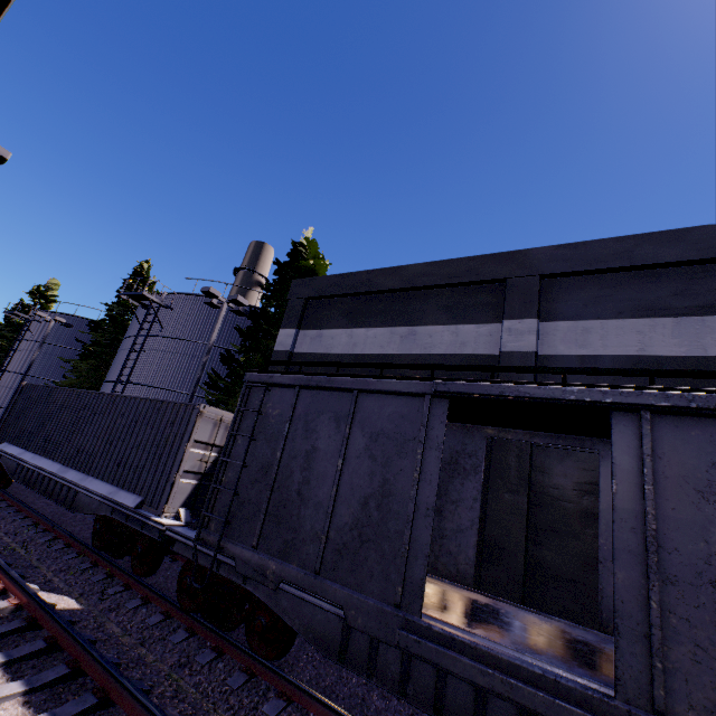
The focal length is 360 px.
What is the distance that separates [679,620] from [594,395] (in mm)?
2298

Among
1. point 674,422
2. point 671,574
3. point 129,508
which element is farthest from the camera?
point 129,508

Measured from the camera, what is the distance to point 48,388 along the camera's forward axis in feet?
45.5

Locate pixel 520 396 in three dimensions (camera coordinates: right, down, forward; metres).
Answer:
(2.19, 0.52, 4.81)

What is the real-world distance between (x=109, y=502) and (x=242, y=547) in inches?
194

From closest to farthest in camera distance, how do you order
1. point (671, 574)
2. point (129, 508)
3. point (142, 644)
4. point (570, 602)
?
point (671, 574)
point (142, 644)
point (570, 602)
point (129, 508)

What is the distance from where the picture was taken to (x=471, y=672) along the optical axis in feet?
13.0

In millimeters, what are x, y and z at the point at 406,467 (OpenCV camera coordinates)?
(731, 1639, 5379)

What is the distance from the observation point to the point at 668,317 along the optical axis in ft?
29.1

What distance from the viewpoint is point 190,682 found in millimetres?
5301

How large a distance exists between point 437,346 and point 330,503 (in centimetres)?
721

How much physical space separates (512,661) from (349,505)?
8.79 ft

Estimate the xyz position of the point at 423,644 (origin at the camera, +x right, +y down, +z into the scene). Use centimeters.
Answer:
(78, 343, 428)

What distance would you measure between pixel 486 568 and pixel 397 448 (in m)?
5.29

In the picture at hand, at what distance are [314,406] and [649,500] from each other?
4.87m

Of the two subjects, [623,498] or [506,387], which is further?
[506,387]

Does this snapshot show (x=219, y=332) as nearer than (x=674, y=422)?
No

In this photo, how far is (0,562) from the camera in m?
6.91

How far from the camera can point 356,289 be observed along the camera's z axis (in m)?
14.0

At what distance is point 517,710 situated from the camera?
391cm

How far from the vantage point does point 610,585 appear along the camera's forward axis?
5945mm

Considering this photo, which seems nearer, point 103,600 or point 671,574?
point 671,574

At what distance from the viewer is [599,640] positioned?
5402mm
